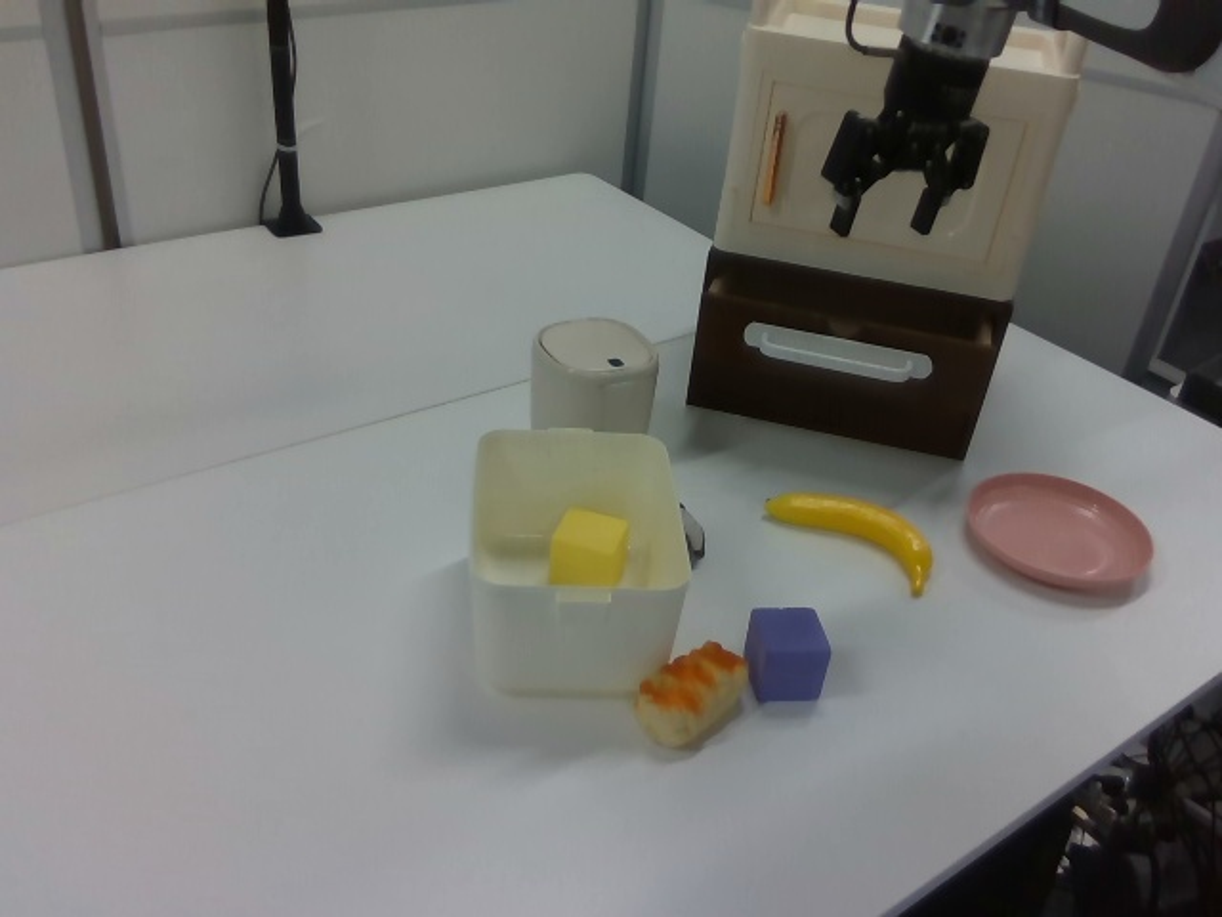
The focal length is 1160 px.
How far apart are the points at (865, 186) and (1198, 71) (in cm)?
34.6
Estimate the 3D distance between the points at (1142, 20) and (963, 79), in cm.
26.6
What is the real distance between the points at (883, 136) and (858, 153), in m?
0.027
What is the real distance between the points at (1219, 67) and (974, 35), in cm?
27.5
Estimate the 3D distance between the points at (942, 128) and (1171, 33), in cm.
33.2
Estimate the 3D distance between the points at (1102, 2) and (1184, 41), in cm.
5.7
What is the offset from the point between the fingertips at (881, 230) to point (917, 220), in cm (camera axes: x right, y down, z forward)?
3.8, -1.2, 1.9
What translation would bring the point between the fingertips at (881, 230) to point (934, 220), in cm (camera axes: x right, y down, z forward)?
5.0, -1.0, 0.5
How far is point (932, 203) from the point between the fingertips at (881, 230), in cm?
5.2
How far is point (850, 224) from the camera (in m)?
1.015
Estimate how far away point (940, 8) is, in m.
0.903
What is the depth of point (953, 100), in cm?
94.4
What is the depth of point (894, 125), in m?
0.968
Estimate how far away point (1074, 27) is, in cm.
71.3
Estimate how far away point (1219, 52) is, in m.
0.656
